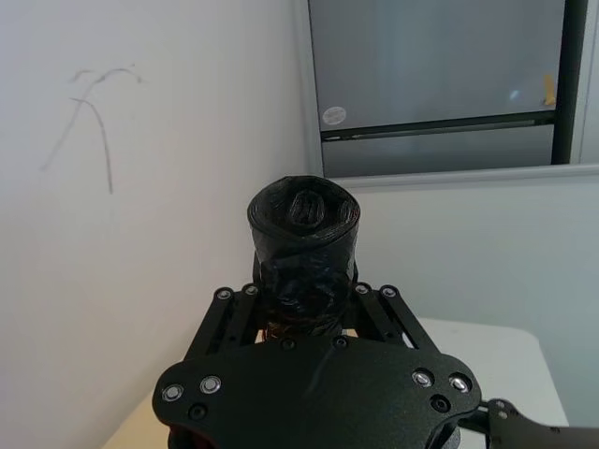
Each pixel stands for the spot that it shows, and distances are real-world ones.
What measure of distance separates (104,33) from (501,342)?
26.24 inches

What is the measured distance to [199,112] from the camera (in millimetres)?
592

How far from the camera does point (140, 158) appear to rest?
0.48 metres

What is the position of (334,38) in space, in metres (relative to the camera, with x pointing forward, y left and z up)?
(0.924, -0.087, 0.478)

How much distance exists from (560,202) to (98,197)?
73.6 centimetres

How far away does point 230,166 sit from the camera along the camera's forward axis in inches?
26.54

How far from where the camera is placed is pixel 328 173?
103.3 cm

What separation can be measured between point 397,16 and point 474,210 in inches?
19.86

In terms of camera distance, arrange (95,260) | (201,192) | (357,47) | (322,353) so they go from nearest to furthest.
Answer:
(322,353) < (95,260) < (201,192) < (357,47)

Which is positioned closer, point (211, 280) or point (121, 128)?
point (121, 128)

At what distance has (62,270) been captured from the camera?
0.38 metres

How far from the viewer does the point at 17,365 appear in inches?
13.53

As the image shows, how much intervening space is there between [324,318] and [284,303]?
17 millimetres

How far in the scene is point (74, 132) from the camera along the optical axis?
15.56 inches

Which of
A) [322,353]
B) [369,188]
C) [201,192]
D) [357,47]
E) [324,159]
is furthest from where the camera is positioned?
[324,159]

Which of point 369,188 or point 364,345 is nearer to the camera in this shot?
point 364,345

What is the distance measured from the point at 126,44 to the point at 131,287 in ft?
1.01

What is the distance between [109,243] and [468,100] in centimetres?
82.7

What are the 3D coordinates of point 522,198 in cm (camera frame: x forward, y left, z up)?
(67.3, -40.9, 5.5)

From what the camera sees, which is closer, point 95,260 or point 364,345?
point 364,345

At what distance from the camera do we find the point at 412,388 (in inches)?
3.90

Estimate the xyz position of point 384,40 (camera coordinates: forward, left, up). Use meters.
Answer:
(0.889, -0.204, 0.457)

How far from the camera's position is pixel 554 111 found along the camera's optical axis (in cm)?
82.4
